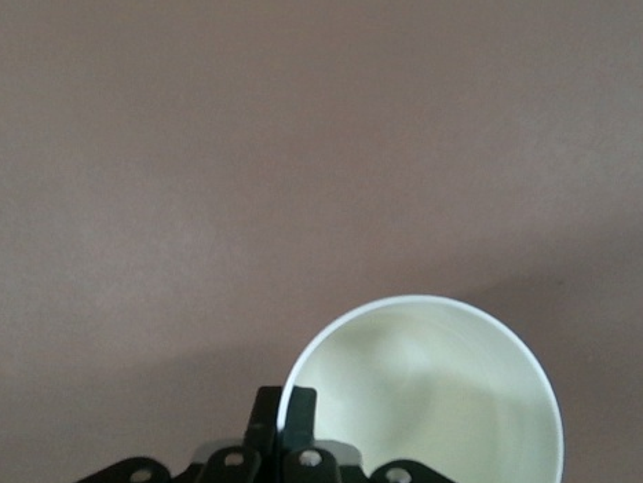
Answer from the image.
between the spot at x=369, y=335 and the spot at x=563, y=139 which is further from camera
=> the spot at x=563, y=139
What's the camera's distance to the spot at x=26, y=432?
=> 0.321 m
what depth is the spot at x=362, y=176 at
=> 0.328 m
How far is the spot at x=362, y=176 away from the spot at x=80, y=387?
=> 0.214 m
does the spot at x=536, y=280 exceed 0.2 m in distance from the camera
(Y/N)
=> Y
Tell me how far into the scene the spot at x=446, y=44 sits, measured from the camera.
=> 0.332 m
